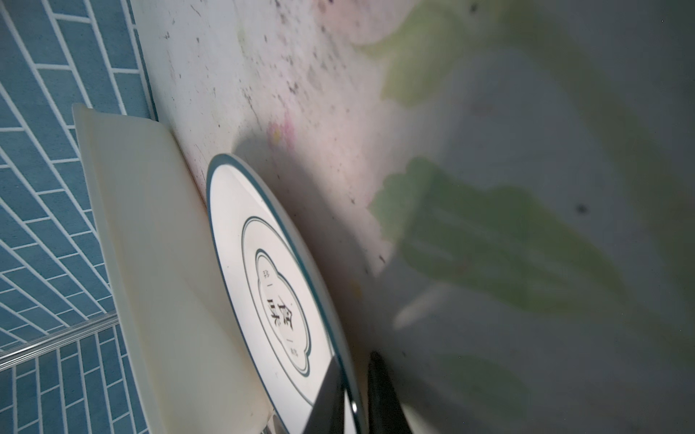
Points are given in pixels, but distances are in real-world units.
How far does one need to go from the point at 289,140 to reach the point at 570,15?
88 mm

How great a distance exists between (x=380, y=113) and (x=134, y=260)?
258 millimetres

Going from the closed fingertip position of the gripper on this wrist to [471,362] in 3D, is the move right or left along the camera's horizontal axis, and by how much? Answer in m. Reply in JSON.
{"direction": "right", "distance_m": 0.030}

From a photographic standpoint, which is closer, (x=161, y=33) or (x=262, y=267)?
(x=262, y=267)

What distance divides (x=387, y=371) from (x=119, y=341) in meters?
1.054

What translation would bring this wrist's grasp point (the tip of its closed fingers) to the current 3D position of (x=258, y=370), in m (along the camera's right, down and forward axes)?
(-0.075, 0.057, 0.101)

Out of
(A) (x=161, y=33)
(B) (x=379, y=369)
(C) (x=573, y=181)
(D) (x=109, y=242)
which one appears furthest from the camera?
(A) (x=161, y=33)

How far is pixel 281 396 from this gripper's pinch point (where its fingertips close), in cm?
11.4

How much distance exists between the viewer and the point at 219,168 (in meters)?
0.137

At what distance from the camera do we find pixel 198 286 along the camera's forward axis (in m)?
0.233

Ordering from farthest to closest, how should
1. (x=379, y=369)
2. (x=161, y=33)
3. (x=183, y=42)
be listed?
(x=161, y=33)
(x=183, y=42)
(x=379, y=369)

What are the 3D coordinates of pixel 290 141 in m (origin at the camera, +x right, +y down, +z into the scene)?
(-0.026, -0.033, 0.102)

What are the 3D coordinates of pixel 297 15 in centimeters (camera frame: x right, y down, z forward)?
(-1.8, -6.3, 7.8)

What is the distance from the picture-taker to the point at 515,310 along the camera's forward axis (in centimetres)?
4.9

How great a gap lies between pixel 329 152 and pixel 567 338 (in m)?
0.074

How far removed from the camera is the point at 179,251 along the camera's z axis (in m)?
0.244

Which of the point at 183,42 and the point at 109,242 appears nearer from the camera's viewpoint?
the point at 183,42

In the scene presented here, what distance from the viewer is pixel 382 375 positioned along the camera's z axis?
8.1cm

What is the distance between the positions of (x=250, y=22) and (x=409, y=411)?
155 mm

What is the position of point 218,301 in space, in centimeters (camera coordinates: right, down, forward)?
(-13.0, 6.8, 23.6)

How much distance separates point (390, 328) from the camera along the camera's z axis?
0.082 metres

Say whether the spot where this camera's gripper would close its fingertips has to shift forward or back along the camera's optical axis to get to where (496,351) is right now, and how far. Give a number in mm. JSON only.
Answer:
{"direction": "back", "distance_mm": 40}

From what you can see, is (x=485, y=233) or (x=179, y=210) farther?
(x=179, y=210)

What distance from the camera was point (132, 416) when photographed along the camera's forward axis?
2.245 ft

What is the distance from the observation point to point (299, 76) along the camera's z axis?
0.085 m

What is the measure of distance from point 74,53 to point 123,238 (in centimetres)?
35.4

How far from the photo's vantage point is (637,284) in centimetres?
3.6
